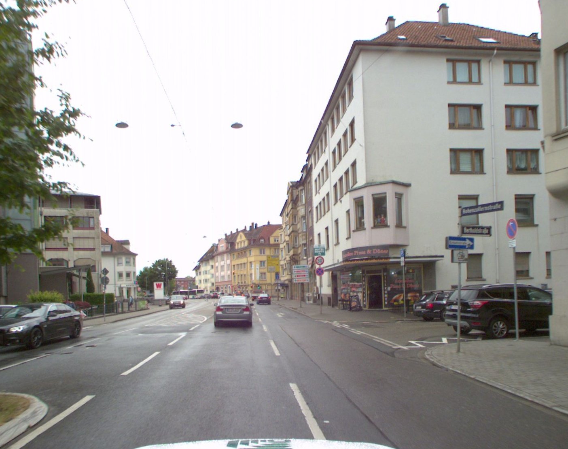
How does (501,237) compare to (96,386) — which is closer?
(96,386)

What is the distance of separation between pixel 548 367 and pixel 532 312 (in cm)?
595

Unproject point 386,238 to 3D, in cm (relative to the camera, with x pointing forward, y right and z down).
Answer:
(2369, 590, 94)

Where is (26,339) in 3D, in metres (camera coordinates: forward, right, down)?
(11.24, -8.06, 3.49)

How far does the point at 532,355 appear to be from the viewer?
8.43 m

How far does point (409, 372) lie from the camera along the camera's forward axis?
7.25m

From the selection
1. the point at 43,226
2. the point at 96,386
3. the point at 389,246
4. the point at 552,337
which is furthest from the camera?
the point at 389,246

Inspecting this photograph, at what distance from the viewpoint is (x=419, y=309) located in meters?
19.9

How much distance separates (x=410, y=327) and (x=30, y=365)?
1314 centimetres

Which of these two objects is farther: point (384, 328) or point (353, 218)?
point (353, 218)

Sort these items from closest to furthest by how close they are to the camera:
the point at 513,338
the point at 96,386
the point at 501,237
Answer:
the point at 96,386, the point at 513,338, the point at 501,237

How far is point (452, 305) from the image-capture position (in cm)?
1323

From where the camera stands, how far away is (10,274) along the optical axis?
27.2 metres

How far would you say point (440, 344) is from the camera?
1090 cm

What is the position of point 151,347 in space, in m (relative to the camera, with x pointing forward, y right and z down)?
(10.42, -3.77, 3.41)

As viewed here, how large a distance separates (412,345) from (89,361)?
8471 millimetres

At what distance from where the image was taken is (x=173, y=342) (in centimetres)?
1158

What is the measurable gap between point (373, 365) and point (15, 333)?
10.7m

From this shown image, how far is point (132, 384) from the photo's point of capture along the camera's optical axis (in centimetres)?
604

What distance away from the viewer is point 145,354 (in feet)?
30.0

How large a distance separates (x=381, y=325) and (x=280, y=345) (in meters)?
7.94

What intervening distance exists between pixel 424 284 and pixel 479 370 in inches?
690

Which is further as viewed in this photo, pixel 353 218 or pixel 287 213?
pixel 287 213
